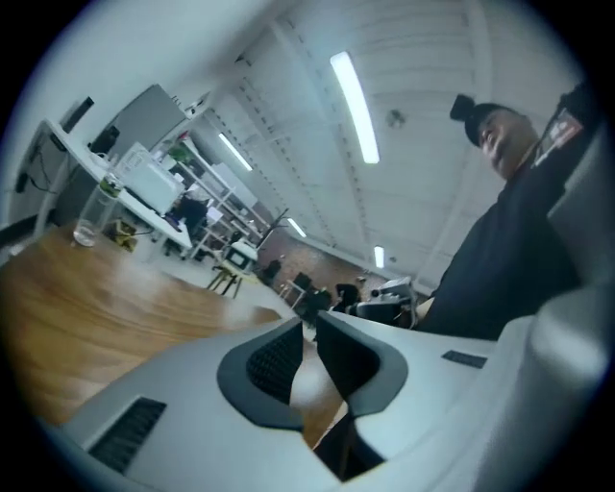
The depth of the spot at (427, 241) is 2.5 m.
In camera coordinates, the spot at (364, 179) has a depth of 2.2 m.
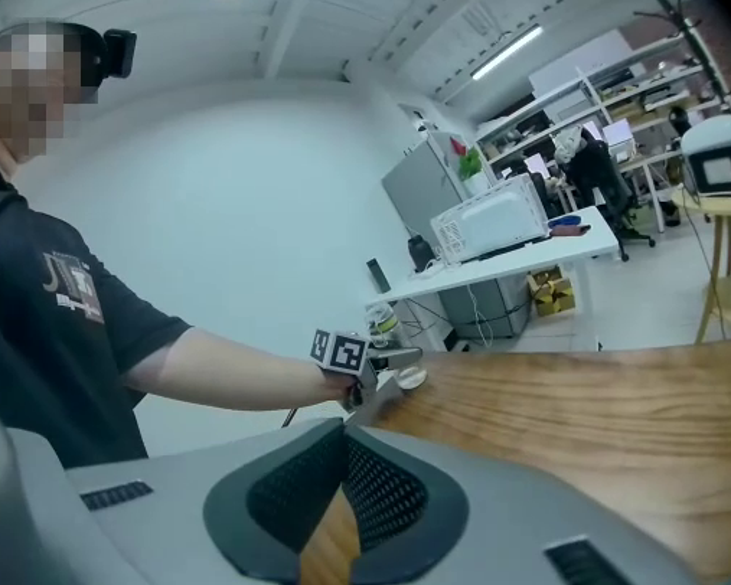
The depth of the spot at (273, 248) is 1.1 m.
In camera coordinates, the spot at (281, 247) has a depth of 1.1 m.
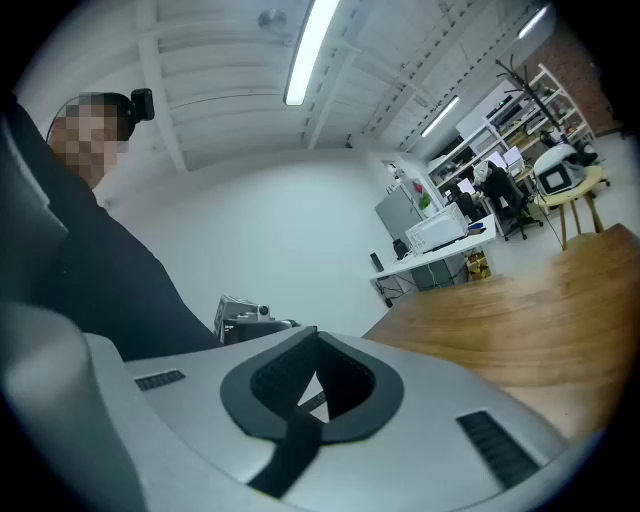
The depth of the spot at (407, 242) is 1.7 m.
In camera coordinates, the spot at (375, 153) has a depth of 2.1 m.
